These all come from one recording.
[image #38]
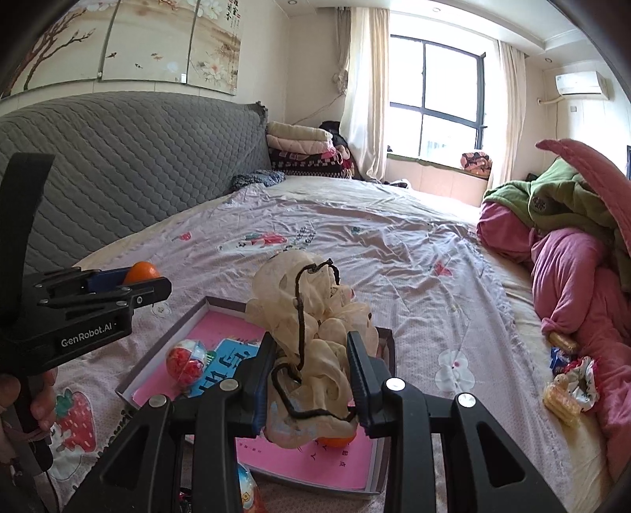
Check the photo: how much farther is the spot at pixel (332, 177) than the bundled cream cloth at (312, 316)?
Approximately 1.68 metres.
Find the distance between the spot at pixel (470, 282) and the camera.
Approximately 0.48 metres.
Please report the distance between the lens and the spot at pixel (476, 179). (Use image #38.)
Approximately 2.21 metres.
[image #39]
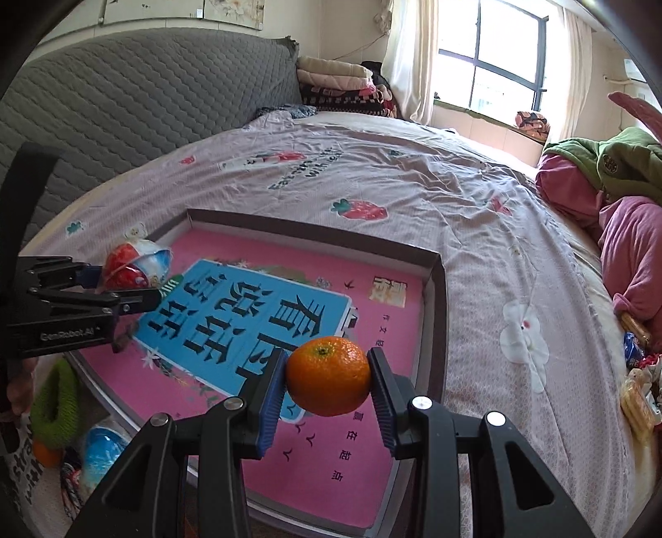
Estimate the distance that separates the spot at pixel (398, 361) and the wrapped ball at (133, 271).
Approximately 0.20 metres.
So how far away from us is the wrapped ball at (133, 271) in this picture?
Approximately 0.15 metres.
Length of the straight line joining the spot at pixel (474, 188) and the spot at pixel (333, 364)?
Approximately 0.51 metres.
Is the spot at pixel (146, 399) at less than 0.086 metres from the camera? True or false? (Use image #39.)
False.
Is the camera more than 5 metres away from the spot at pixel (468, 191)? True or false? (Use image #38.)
False.
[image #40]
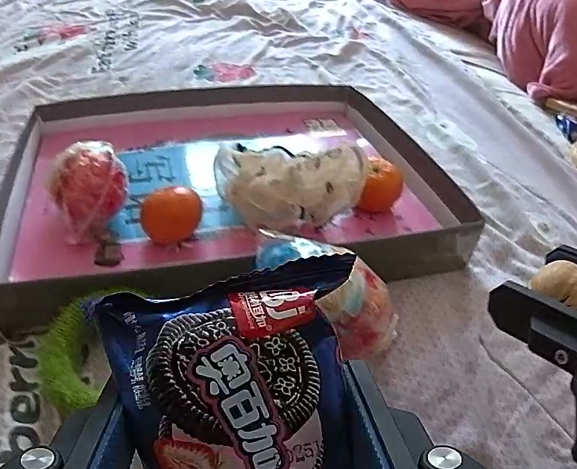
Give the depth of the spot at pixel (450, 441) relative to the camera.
Approximately 0.20 metres.
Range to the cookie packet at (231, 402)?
Approximately 0.10 metres.
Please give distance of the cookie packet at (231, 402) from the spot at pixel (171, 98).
Approximately 0.35 metres.
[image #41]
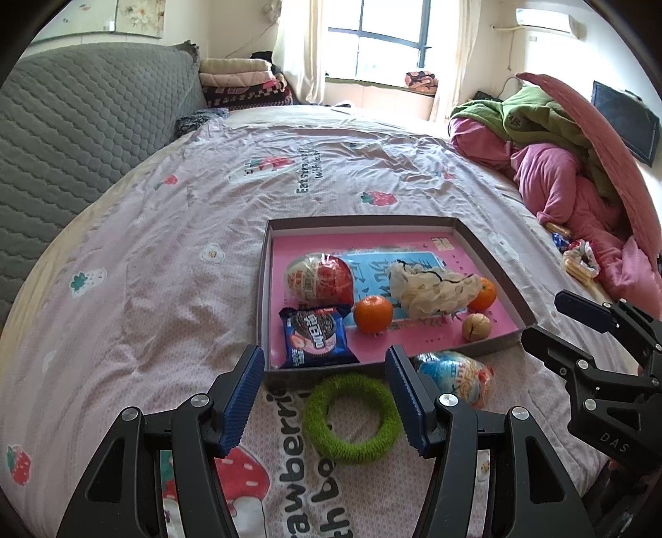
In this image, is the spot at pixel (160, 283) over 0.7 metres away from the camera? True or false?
False.
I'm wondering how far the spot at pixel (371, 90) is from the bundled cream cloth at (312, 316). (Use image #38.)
Approximately 2.76 metres.
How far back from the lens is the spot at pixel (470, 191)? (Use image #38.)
Approximately 2.31 metres.
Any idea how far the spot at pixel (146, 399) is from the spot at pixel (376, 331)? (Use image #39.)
Approximately 0.18 metres.
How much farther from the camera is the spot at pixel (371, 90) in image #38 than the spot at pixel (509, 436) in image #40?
1.74 metres.
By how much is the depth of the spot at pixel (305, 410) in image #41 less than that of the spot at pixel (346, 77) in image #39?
1.07 metres.
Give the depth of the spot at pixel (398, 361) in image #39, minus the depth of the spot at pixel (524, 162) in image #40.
-0.28 metres.
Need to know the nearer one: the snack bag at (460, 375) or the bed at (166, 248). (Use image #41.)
The snack bag.
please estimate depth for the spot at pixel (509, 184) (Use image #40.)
Approximately 0.41 metres.
